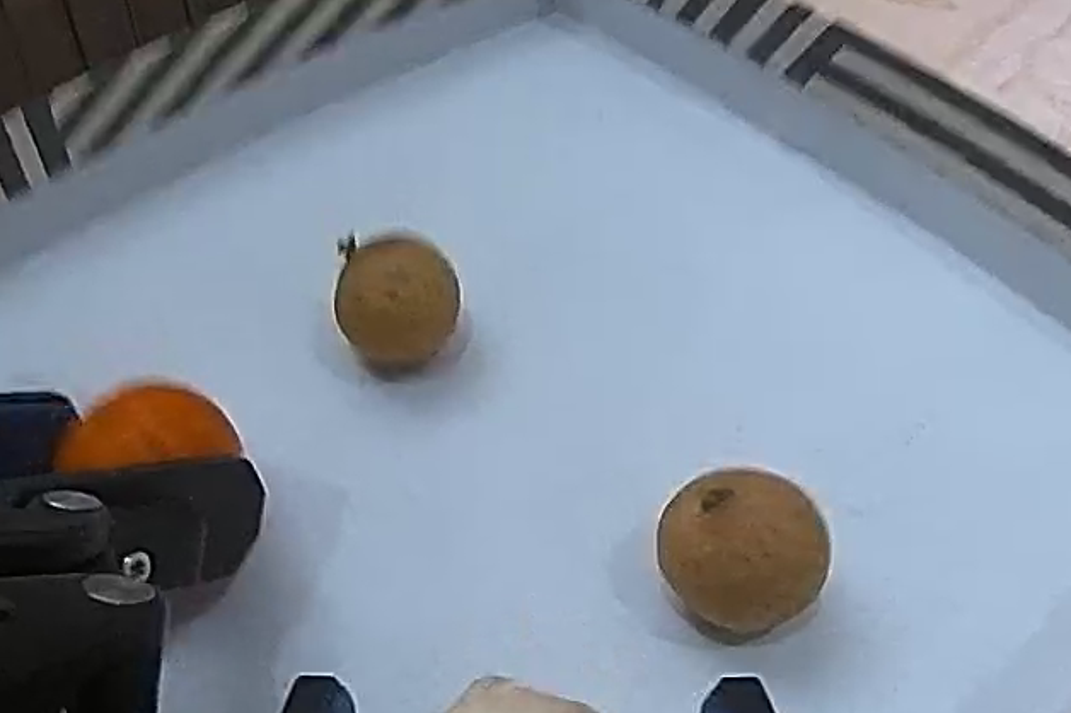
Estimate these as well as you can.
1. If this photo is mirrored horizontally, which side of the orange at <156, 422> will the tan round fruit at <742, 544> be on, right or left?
Left.
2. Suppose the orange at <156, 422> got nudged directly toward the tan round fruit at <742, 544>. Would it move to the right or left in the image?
Right.
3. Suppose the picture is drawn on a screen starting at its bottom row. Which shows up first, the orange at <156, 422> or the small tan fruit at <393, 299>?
The orange.
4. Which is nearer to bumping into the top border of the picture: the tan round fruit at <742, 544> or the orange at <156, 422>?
The orange.
